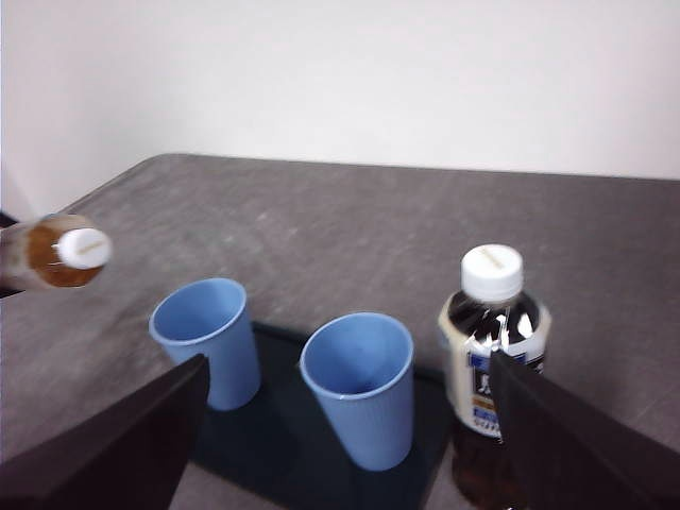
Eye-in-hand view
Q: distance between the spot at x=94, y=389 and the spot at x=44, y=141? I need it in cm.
95.0 cm

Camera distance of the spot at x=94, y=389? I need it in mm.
It's about 512 mm away.

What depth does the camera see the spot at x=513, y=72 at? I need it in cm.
65.9 cm or so.

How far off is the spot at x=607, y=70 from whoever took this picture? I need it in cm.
The camera is 61.1 cm from the spot at x=607, y=70.

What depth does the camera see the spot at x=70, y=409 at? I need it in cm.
The spot at x=70, y=409 sits about 49.4 cm away.

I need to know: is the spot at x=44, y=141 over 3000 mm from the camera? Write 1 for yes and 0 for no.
0

